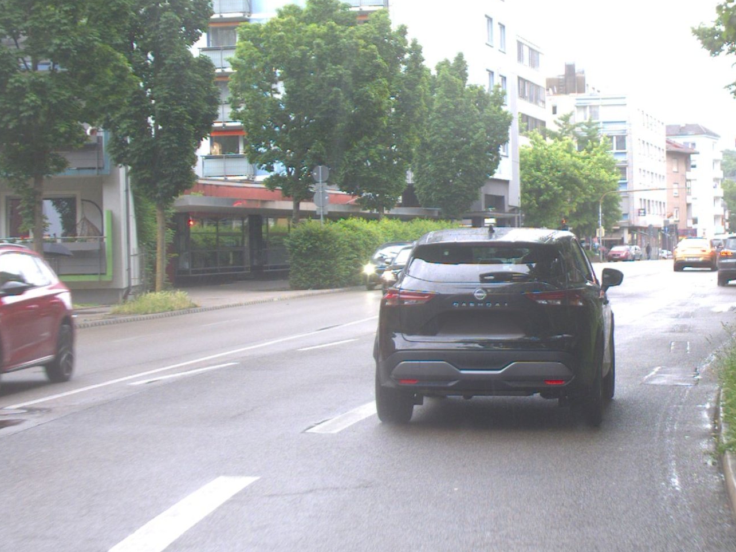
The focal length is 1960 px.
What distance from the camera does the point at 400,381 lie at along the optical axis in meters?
14.9

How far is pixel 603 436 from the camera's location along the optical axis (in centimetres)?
1476

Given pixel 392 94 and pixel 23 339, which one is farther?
pixel 392 94

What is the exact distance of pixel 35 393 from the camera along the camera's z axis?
19.5m

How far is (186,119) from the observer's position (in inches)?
1899

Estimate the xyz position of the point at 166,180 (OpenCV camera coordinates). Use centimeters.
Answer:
(-505, -236, 4919)

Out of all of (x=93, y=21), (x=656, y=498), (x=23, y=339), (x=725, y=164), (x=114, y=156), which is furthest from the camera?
(x=114, y=156)

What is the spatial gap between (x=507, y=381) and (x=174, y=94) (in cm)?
3446

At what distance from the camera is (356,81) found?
216 ft

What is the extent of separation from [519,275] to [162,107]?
34.4 metres

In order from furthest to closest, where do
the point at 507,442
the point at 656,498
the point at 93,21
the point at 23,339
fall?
the point at 93,21 → the point at 23,339 → the point at 507,442 → the point at 656,498

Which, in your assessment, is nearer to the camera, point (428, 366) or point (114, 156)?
point (428, 366)

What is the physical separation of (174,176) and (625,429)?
3495cm

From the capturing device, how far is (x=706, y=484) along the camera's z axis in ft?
39.1

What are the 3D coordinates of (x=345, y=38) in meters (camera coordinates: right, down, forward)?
(-0.77, -7.98, 66.30)

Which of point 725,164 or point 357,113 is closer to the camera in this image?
point 725,164

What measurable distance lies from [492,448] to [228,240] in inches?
2542

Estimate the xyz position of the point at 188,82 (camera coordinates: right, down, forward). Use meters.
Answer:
(-4.39, -4.70, 48.13)

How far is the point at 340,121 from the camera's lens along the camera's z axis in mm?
66530

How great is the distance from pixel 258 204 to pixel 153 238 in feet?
42.8

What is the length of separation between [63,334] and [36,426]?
17.1ft

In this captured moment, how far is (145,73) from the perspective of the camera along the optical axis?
137 feet

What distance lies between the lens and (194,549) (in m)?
9.62
